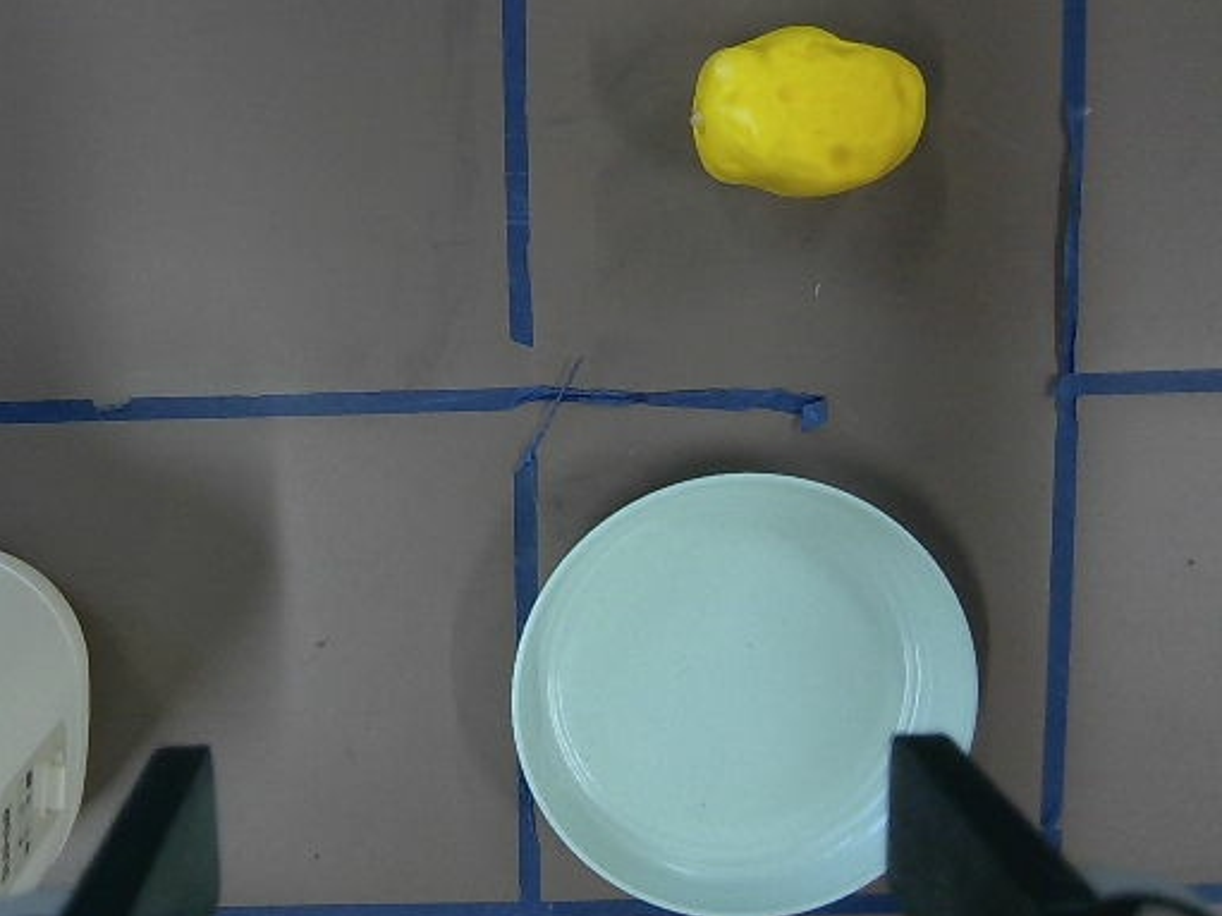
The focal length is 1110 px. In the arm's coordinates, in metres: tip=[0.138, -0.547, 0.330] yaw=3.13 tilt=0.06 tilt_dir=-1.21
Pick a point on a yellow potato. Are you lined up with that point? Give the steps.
Yellow potato: at (811, 113)
Spot straight below the gripper: (508, 466)
Gap right in the image ≈ 0.115 m
Gap up in the image ≈ 0.142 m
Image right, in the arm's axes = (cos(yaw), sin(yaw)) = (cos(3.13), sin(3.13)) = (-1.000, 0.012)
Image up, in the arm's axes = (-sin(yaw), cos(yaw)) = (-0.012, -1.000)
Move = gap right · image right + gap up · image up = 0.115 · (-1.000, 0.012) + 0.142 · (-0.012, -1.000) = (-0.117, -0.141) m
Target = tip + move = (0.138, -0.547) + (-0.117, -0.141) = (0.021, -0.688) m
Distance to move = √((-0.117)² + (-0.141)²) = 0.183 m
Lined up (within 0.02 m)? 0.183 ≥ 0.02, so no
